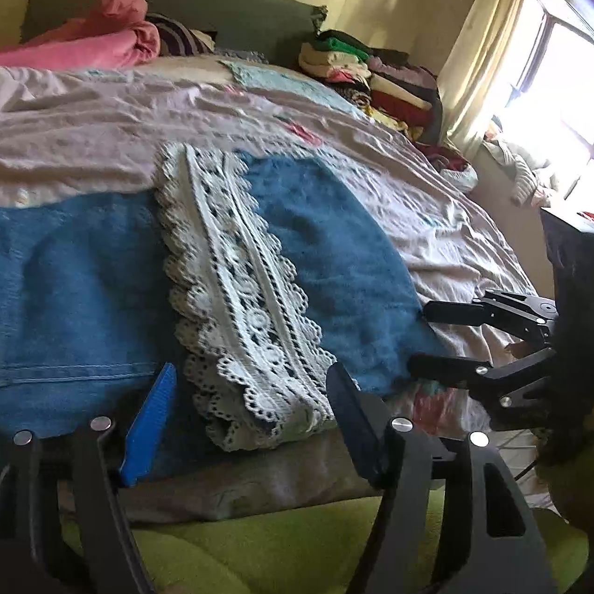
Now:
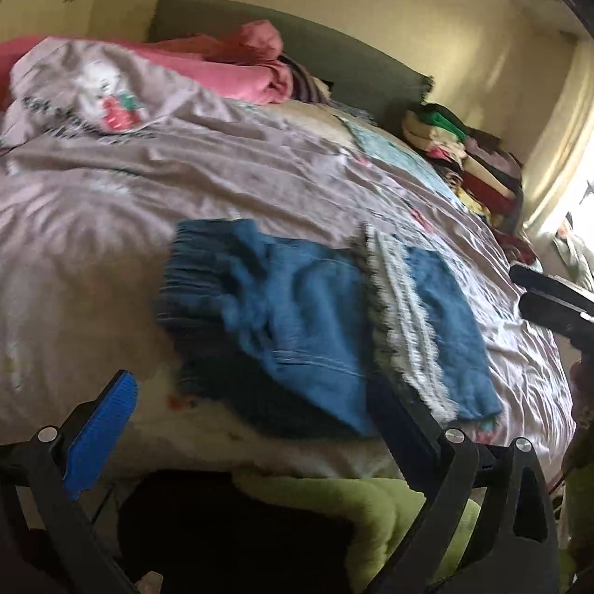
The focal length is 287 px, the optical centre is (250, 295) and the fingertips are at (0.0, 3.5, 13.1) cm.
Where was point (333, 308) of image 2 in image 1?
[93, 279]
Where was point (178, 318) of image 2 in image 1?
out of view
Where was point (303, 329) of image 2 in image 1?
[20, 329]
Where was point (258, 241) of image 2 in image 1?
out of view
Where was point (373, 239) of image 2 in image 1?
[176, 159]
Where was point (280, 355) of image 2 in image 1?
out of view
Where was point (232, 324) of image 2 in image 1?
out of view
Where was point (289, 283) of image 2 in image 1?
[15, 266]
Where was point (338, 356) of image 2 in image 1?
[86, 355]
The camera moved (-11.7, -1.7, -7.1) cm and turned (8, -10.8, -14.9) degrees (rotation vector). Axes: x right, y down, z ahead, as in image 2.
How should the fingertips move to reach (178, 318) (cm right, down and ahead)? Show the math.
Same point in image 1: out of view, so can't triangulate
Depth by eye ≈ 14.9 cm
Right of the camera ≈ -3.9 cm
Down from the camera ≈ 1.2 cm
Offset = (right, down, depth) − fingertips = (-3.9, 1.2, 14.9) − (0.0, 3.5, 13.1) = (-3.9, -2.3, 1.8) cm
Between the fingers? no
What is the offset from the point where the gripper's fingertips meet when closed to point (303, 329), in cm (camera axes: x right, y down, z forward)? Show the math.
Same point in image 1: (20, 329)
Lens distortion: too large to triangulate
Depth by eye ≈ 18.4 cm
Right of the camera = (x − centre x) × depth ÷ focal length = (303 − 250) × 18.4 ÷ 287 = 3.4 cm
Down from the camera = (y − centre y) × depth ÷ focal length = (329 − 295) × 18.4 ÷ 287 = 2.2 cm
Offset = (right, down, depth) − fingertips = (3.4, 2.2, 18.4) − (0.0, 3.5, 13.1) = (3.4, -1.3, 5.3) cm
Between the fingers? no
